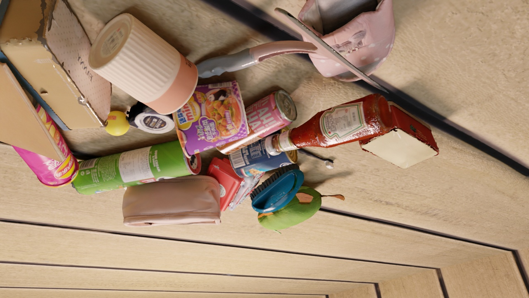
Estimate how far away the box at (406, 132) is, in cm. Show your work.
Edges: (359, 141), (438, 153)
Actual size parallel to the image plane ≈ 15.0 cm
Apparent size = sqrt((438 - 359)^2 + (153 - 141)^2) = 80 px
Focal length ≈ 380 px
Distance = focal length * actual size / apparent size = 380 * 15.0 / 80 = 71.2 cm
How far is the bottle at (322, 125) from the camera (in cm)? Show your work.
Edges: (265, 145), (391, 111)
Actual size parallel to the image plane ≈ 19.7 cm
Apparent size = sqrt((391 - 265)^2 + (145 - 111)^2) = 131 px
Distance = focal length * actual size / apparent size = 380 * 19.7 / 131 = 57.1 cm
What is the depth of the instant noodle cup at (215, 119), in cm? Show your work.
Edges: (175, 127), (243, 104)
Actual size parallel to the image plane ≈ 10.7 cm
Apparent size = sqrt((243 - 175)^2 + (127 - 104)^2) = 72 px
Distance = focal length * actual size / apparent size = 380 * 10.7 / 72 = 56.5 cm
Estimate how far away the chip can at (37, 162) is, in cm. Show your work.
Edges: (37, 104), (65, 185)
Actual size parallel to the image plane ≈ 13.7 cm
Apparent size = sqrt((65 - 37)^2 + (185 - 104)^2) = 86 px
Distance = focal length * actual size / apparent size = 380 * 13.7 / 86 = 60.5 cm
